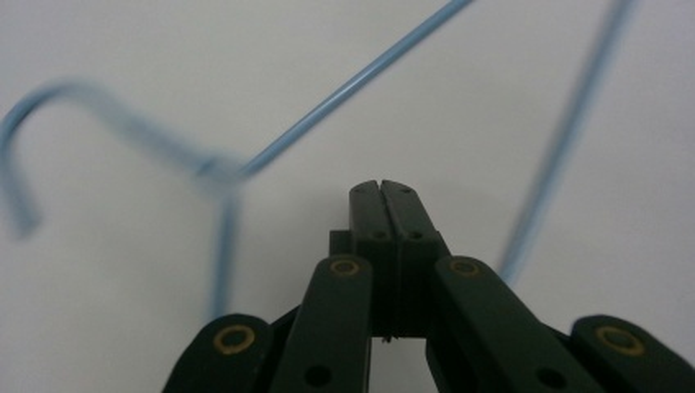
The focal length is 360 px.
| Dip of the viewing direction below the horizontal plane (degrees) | 84 |
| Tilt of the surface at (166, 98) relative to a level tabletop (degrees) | 0 |
